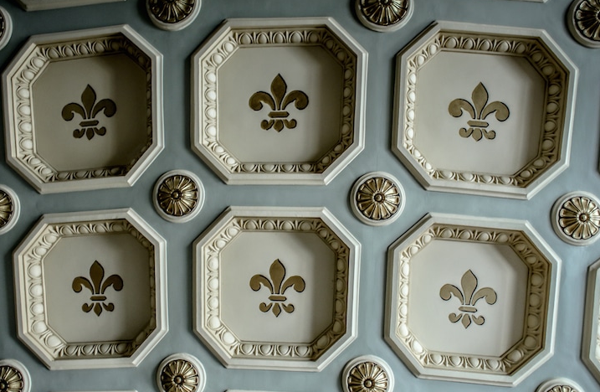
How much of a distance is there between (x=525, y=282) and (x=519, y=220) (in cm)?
58

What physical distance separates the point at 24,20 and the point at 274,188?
2.38m

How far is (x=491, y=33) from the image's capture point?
4199 mm

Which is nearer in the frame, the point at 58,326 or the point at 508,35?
the point at 508,35

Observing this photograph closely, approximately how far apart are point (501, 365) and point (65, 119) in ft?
13.5

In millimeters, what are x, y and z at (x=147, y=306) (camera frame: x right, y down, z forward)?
(-1294, 942, 4883)

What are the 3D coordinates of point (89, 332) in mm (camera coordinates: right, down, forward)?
(-1818, 1184, 4982)

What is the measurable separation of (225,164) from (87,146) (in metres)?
1.18

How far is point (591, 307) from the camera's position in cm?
451

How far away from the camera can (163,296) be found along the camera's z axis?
4755 mm

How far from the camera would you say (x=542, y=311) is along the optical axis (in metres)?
4.60

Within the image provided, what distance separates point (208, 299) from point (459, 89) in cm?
265

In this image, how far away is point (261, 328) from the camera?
4.85m

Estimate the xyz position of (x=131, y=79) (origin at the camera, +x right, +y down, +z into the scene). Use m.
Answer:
(-1.36, -0.94, 4.63)

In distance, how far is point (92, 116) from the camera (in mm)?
4675

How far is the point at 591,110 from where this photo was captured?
4292 mm

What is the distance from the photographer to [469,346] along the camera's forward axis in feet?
15.6

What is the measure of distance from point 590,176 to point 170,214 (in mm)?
3323

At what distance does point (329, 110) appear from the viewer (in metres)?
4.54
